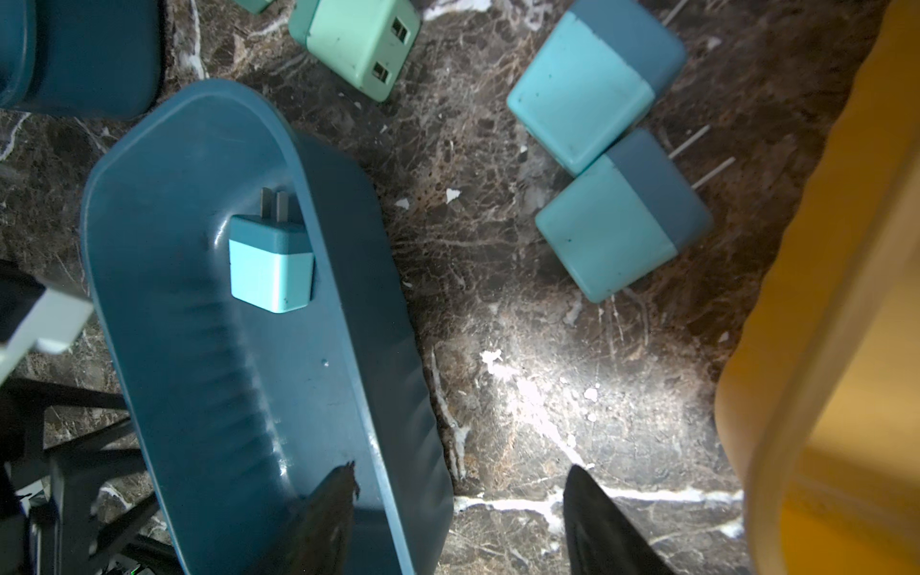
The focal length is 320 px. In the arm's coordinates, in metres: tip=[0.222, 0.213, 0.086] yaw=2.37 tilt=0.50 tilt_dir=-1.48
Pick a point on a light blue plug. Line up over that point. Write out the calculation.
Light blue plug: pixel (270, 244)
Spot straight below the gripper: (514, 378)
Error right in the image ≈ -0.121 m
Error up in the image ≈ 0.062 m
Image right, in the arm's axes = (cos(yaw), sin(yaw)) = (cos(2.37), sin(2.37)) = (-0.717, 0.697)
Image up, in the arm's axes = (-sin(yaw), cos(yaw)) = (-0.697, -0.717)
Move = error right · image right + error up · image up = -0.121 · (-0.717, 0.697) + 0.062 · (-0.697, -0.717) = (0.044, -0.129) m
Target = tip + move = (0.222, 0.213) + (0.044, -0.129) = (0.266, 0.084) m
Length of the move = √(0.044² + (-0.129)²) = 0.136 m
Lined up already (within 0.02 m)? 0.136 ≥ 0.02, so no
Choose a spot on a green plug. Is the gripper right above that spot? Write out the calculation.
Green plug: pixel (359, 34)
Spot straight below the gripper: (514, 378)
Error right in the image ≈ -0.065 m
Error up in the image ≈ 0.146 m
Image right, in the arm's axes = (cos(yaw), sin(yaw)) = (cos(2.37), sin(2.37)) = (-0.717, 0.697)
Image up, in the arm's axes = (-sin(yaw), cos(yaw)) = (-0.697, -0.717)
Move = error right · image right + error up · image up = -0.065 · (-0.717, 0.697) + 0.146 · (-0.697, -0.717) = (-0.055, -0.150) m
Target = tip + move = (0.222, 0.213) + (-0.055, -0.150) = (0.167, 0.063) m
Length of the move = √((-0.055)² + (-0.150)²) = 0.160 m
Lined up (within 0.02 m)? 0.160 ≥ 0.02, so no
